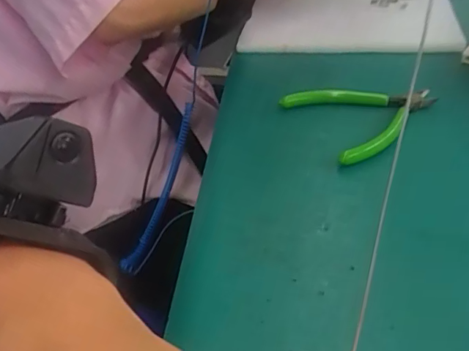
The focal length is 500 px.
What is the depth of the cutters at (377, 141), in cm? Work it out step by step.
Edges: (278, 103), (435, 102)
Actual span ≈ 12.1 cm
Apparent span = sqrt((435 - 278)^2 + (103 - 102)^2) = 157 px
Depth = focal length * actual span / apparent span = 500 * 12.1 / 157 = 38.5 cm
